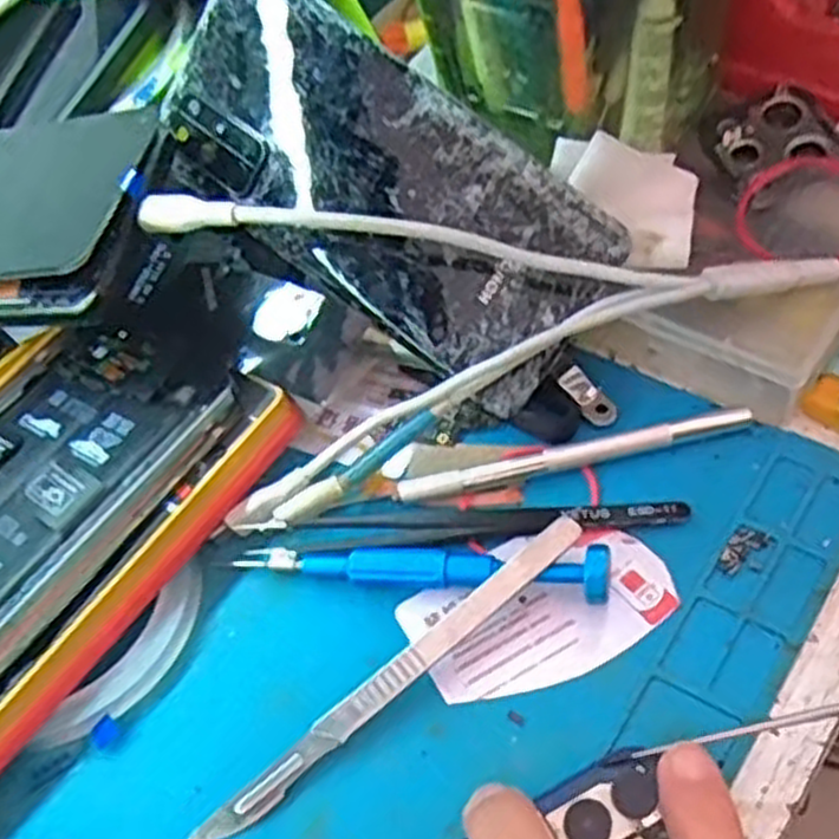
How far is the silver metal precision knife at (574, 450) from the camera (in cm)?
29.0
